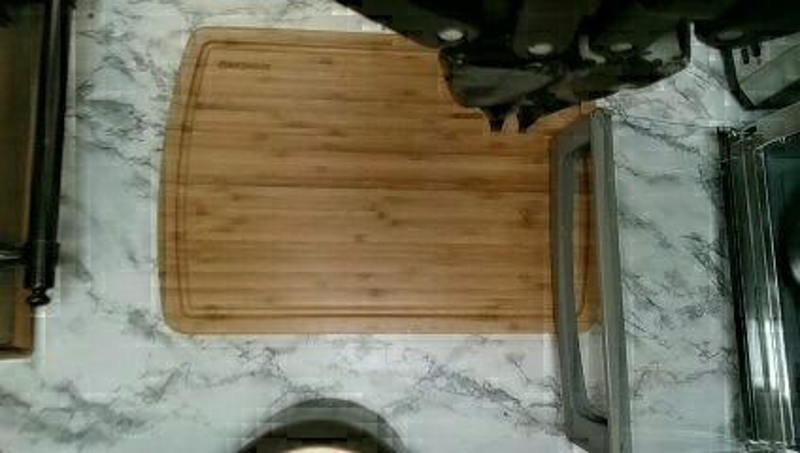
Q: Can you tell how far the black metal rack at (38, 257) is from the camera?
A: 46.7 cm
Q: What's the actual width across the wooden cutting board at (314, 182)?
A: 36.8 cm
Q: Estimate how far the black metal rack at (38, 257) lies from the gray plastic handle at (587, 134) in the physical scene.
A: 47.4 cm
